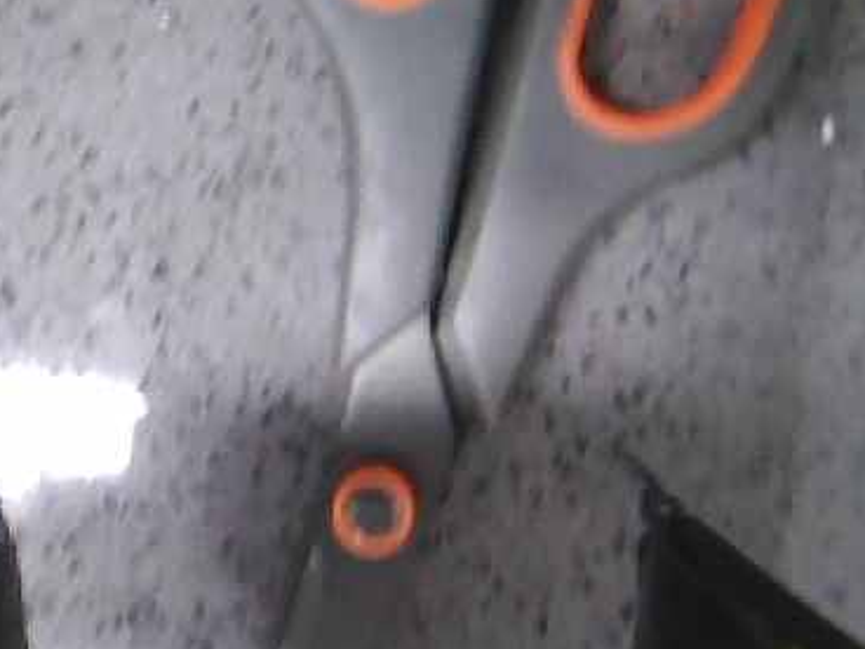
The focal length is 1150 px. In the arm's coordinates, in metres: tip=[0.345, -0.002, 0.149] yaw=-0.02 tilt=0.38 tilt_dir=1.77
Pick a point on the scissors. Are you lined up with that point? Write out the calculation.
Scissors: at (459, 255)
Going straight down, the gripper lands at: (355, 545)
Gap right in the picture ≈ 0.014 m
Gap up in the picture ≈ 0.036 m
Picture right, in the arm's axes = (cos(yaw), sin(yaw)) = (cos(-0.02), sin(-0.02)) = (1.000, -0.020)
Picture up, in the arm's axes = (-sin(yaw), cos(yaw)) = (0.020, 1.000)
Move = gap right × picture right + gap up × picture up = 0.014 × (1.000, -0.020) + 0.036 × (0.020, 1.000) = (0.015, 0.036) m
Goal = tip + move = (0.345, -0.002) + (0.015, 0.036) = (0.360, 0.034) m
Length of the move = √(0.015² + 0.036²) = 0.039 m
Lined up (within 0.02 m)? 0.039 ≥ 0.02, so no
